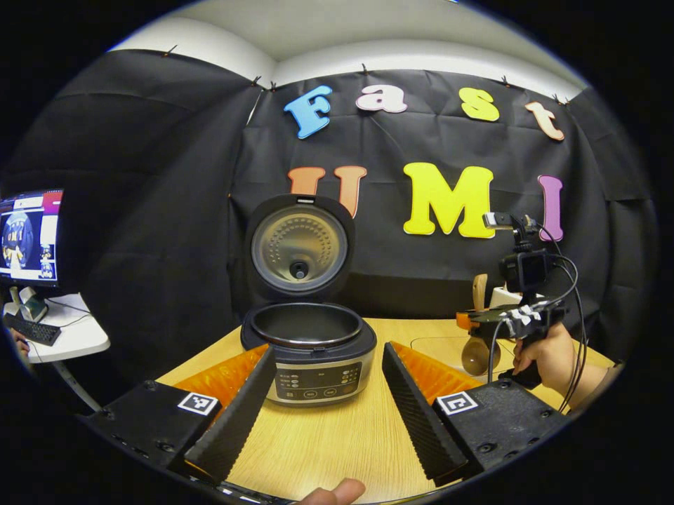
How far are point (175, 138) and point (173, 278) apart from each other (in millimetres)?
648

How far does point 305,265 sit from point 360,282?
35.9cm

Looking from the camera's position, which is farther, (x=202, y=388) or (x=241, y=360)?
(x=241, y=360)

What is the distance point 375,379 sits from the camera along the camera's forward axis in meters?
0.381

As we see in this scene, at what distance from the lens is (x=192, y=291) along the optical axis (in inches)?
29.55

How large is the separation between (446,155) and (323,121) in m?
0.538

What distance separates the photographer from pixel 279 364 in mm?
243

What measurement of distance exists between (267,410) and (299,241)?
14.39 inches

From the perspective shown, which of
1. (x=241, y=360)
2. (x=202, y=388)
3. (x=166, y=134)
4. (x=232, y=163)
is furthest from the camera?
(x=232, y=163)

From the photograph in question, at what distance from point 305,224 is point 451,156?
620 mm

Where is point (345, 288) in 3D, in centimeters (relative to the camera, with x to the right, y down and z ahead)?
(3.2, 14.7, 78.8)

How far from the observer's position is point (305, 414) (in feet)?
0.872

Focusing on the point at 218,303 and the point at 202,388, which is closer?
the point at 202,388

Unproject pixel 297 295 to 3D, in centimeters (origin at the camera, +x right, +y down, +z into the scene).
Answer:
(-8.2, 10.2, 44.8)

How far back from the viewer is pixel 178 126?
1.963 feet

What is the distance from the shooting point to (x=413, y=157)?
2.318 feet

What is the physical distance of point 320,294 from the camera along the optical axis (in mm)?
467

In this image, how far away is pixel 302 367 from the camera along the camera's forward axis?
0.245 meters

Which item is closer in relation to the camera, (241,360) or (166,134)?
(241,360)

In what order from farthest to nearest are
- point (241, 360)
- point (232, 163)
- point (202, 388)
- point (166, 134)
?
point (232, 163) > point (166, 134) > point (241, 360) > point (202, 388)

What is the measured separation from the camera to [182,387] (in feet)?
0.226

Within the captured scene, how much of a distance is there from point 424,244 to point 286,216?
19.76 inches

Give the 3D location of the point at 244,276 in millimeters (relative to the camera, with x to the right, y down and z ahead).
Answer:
(-388, 115, 875)
